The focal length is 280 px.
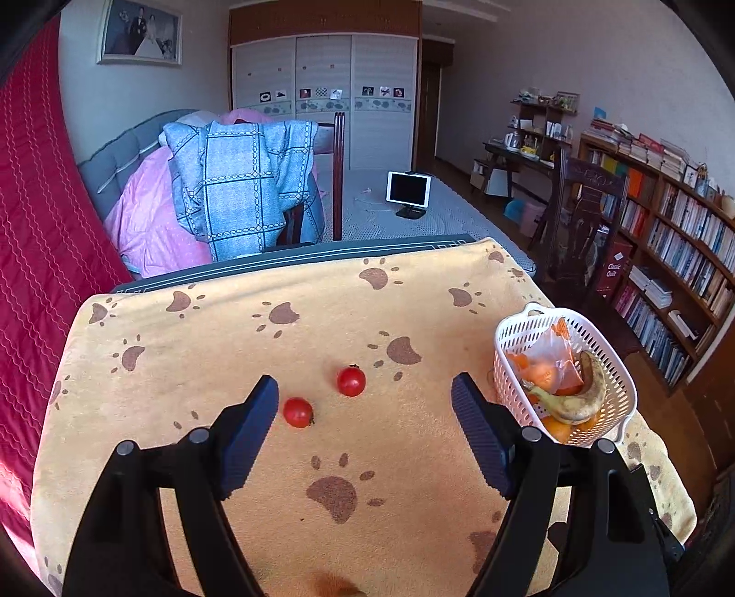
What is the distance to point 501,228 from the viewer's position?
243.7 centimetres

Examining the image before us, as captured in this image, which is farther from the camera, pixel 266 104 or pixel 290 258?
pixel 266 104

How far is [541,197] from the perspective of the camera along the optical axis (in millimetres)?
2378

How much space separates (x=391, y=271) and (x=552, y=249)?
2.740ft

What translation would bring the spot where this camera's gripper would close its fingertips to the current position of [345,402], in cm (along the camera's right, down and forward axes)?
(-2.0, 6.6, 14.3)

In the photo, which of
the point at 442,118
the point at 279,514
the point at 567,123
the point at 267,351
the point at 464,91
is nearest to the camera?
the point at 279,514

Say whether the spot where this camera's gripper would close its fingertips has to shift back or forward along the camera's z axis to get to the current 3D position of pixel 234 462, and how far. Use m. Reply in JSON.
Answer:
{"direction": "back", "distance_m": 0.065}

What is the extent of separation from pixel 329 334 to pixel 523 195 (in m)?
3.19

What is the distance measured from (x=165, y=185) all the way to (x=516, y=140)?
110.73 inches

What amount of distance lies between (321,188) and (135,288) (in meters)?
1.66

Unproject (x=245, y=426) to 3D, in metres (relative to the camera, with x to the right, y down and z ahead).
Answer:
(-0.037, 0.038, 0.077)

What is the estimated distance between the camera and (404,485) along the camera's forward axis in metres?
0.21

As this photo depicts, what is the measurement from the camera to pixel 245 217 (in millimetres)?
584

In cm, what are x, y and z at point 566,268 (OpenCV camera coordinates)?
(84.1, -14.5, 96.0)

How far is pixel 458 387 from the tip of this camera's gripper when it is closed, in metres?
0.05

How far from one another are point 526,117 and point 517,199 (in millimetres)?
980

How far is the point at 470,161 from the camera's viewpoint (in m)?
3.60

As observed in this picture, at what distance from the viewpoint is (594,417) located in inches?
7.68

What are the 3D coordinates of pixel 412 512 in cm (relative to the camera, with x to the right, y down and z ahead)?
(4.0, 17.8, 19.0)

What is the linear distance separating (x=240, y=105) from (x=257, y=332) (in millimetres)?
3720

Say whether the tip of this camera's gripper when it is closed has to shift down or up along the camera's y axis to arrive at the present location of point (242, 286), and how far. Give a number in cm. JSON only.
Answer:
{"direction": "up", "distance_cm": 6.0}

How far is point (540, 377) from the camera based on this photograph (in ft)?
0.79

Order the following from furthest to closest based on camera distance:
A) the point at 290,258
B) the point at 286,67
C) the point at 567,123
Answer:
the point at 286,67 > the point at 567,123 > the point at 290,258

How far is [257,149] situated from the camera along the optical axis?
1.812 feet

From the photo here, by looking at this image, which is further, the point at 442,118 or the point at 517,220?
the point at 442,118

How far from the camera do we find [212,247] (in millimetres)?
549

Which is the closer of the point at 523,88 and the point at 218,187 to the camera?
the point at 218,187
